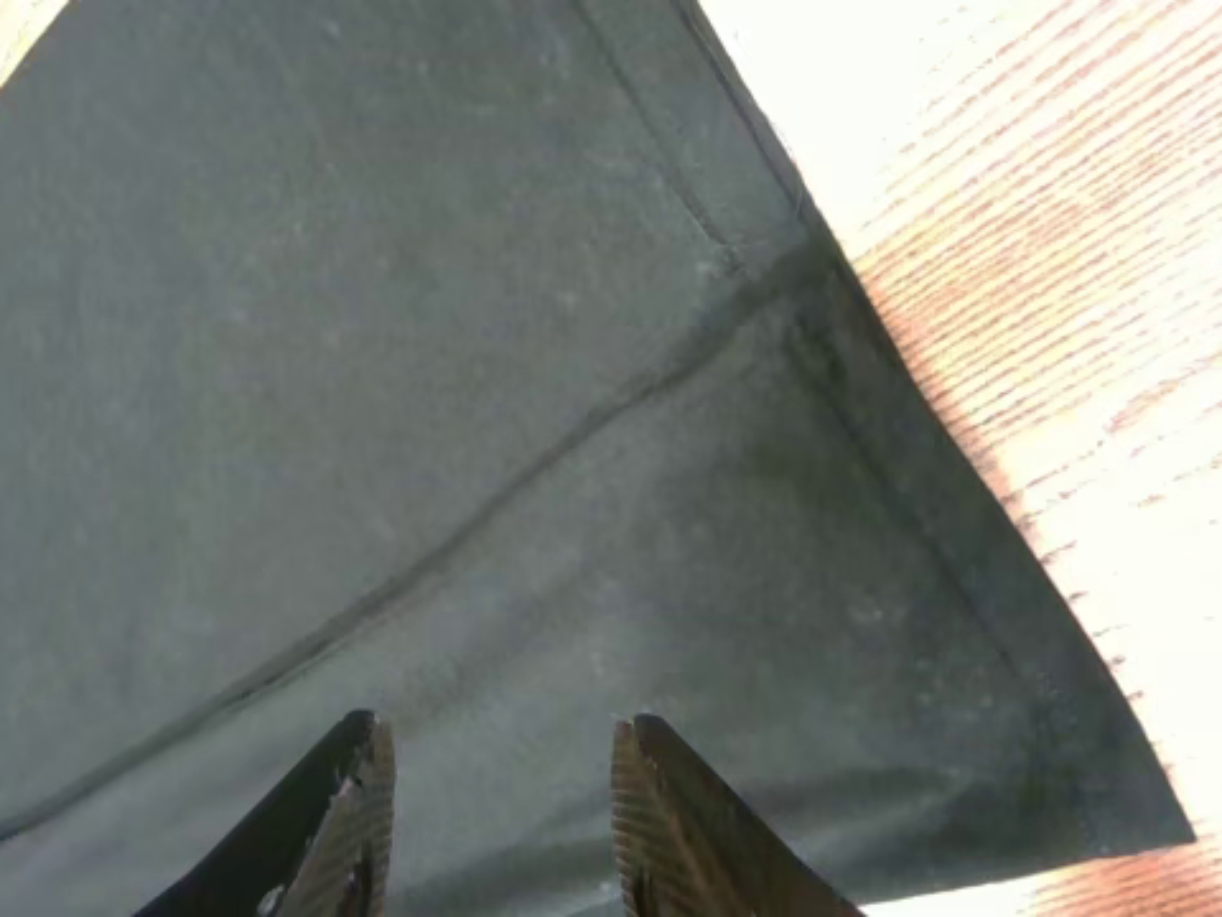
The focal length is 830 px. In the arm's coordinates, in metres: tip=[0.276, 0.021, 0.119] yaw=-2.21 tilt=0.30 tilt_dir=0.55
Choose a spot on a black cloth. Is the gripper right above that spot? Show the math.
Black cloth: pixel (339, 390)
Where the gripper would land: (643, 441)
Error right in the image ≈ -0.087 m
Error up in the image ≈ 0.006 m
Image right, in the arm's axes = (cos(yaw), sin(yaw)) = (cos(-2.21), sin(-2.21)) = (-0.597, -0.803)
Image up, in the arm's axes = (-sin(yaw), cos(yaw)) = (0.803, -0.597)
Move = error right * image right + error up * image up = -0.087 * (-0.597, -0.803) + 0.006 * (0.803, -0.597) = (0.057, 0.066) m
New position = tip + move = (0.276, 0.021) + (0.057, 0.066) = (0.333, 0.087) m
Length of the move = sqrt(0.057^2 + 0.066^2) = 0.087 m
Lined up (within 0.02 m)? 0.087 >= 0.02, so no
